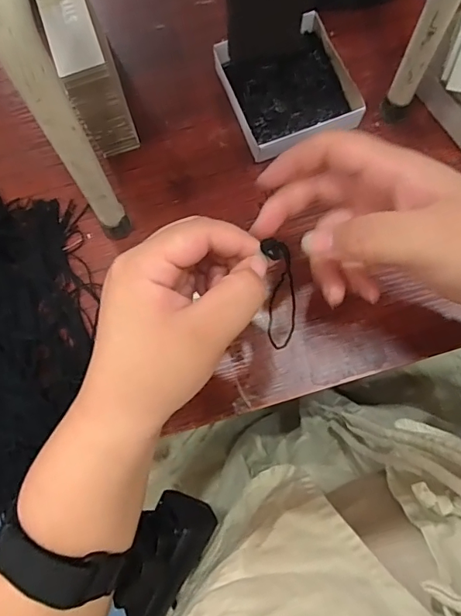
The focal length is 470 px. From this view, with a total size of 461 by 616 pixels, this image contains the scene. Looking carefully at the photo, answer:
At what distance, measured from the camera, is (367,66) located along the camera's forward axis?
405mm

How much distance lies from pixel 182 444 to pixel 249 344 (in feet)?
0.574

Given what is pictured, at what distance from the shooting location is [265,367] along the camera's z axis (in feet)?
1.218

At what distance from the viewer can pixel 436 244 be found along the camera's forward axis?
0.653 feet

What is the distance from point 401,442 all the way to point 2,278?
301 millimetres

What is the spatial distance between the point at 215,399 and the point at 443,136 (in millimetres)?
294

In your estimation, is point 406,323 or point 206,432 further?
point 206,432

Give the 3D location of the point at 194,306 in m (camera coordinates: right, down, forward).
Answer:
(-0.016, -0.001, 0.212)

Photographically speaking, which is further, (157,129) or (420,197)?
(157,129)

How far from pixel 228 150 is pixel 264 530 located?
28.8 cm

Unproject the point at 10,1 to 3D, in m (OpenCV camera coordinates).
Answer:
(-0.081, -0.112, 0.163)

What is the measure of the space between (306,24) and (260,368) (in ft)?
0.995

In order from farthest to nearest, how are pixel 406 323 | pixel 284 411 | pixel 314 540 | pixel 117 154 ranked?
pixel 284 411
pixel 117 154
pixel 406 323
pixel 314 540

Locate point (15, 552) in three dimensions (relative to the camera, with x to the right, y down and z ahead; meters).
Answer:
(-0.099, 0.112, 0.228)

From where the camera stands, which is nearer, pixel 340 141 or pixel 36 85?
pixel 36 85

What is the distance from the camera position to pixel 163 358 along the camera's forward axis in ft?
0.697

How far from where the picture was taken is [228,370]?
0.368m

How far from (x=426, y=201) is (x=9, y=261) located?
302 millimetres

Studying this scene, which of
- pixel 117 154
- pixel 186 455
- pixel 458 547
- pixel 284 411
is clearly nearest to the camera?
pixel 458 547

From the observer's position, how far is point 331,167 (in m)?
0.238

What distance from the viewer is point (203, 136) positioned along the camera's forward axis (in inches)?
15.76

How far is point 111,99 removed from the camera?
33.5cm

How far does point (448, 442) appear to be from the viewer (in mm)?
247
